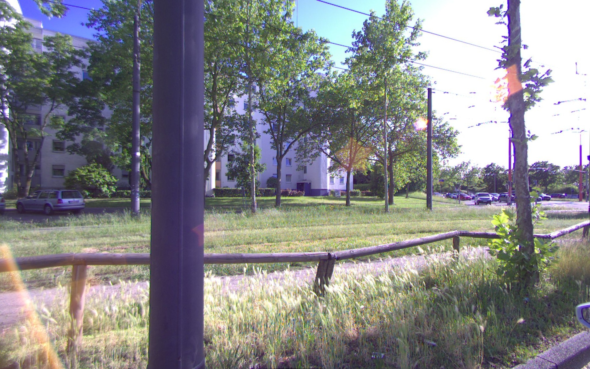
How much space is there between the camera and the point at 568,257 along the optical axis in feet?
16.2

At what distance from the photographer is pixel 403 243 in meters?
7.70

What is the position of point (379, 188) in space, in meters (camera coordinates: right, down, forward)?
(12.90, 0.22, 47.77)

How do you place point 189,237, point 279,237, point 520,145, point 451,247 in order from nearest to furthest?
point 520,145, point 451,247, point 189,237, point 279,237

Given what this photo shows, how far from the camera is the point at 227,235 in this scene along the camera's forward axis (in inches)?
330

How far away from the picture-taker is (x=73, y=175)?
31.5 m

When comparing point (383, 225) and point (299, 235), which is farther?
point (383, 225)

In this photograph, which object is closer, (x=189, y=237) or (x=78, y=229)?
(x=189, y=237)

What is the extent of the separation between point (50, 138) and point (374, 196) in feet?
141

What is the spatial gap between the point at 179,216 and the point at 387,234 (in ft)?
23.5

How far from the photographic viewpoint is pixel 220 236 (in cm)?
796

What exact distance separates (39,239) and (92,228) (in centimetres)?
176

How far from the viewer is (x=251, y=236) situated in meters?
8.26

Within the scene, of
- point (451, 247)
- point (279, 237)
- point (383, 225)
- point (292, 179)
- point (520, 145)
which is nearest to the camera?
point (520, 145)

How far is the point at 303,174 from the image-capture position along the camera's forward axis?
179 ft

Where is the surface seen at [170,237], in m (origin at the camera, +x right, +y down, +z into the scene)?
(-3.19, 1.22, 7.60)

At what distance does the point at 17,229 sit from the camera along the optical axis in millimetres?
8644

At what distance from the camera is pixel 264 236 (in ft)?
27.7

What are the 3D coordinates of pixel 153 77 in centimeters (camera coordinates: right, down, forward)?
(-85, -62, 178)

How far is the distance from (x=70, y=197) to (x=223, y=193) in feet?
77.2

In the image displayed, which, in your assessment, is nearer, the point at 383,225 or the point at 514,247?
the point at 514,247

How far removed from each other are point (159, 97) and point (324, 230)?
8131 mm

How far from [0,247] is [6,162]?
33108 mm
